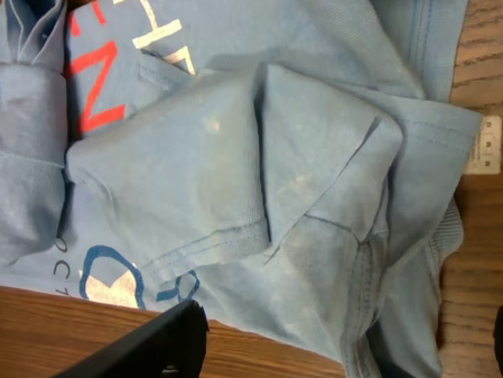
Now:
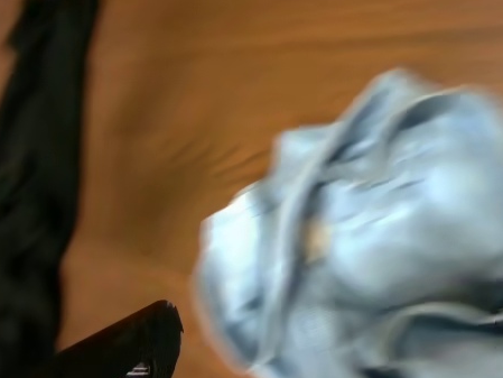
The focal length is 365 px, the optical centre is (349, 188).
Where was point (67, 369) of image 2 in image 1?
on the gripper
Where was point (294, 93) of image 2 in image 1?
out of view
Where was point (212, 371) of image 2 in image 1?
out of view
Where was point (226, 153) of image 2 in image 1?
out of view
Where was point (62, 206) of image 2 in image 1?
out of view
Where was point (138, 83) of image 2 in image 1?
out of view
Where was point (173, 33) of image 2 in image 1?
out of view
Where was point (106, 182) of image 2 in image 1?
out of view
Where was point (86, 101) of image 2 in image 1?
out of view
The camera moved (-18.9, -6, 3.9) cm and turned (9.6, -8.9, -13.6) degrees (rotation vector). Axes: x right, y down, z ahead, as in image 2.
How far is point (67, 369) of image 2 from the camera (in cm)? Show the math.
Same point in image 1: it moves with the camera, so can't triangulate
Depth by eye ≈ 6.0 cm
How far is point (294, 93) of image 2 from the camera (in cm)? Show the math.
Same point in image 1: out of view, so can't triangulate
Depth by eye ≈ 29.1 cm
